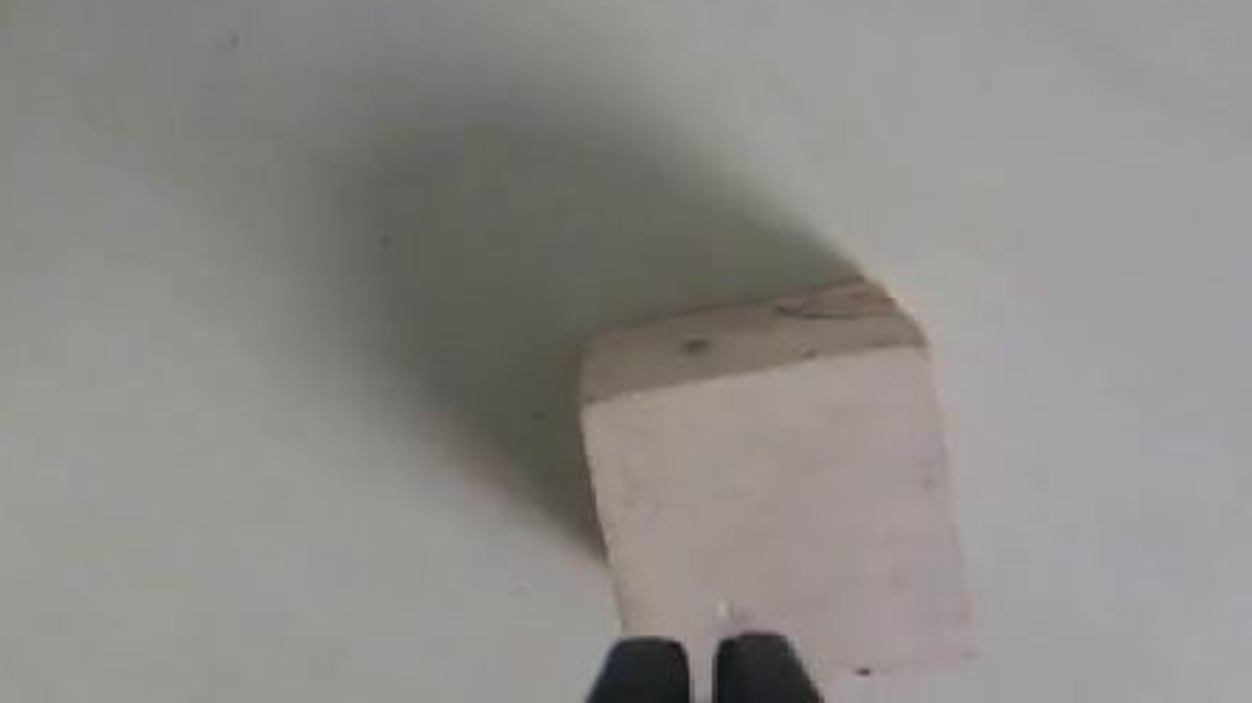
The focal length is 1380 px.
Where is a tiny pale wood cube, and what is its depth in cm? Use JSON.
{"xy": [766, 440], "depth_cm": 15.5}
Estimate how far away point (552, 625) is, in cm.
20.1
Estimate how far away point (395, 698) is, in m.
0.202
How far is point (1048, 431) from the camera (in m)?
0.197
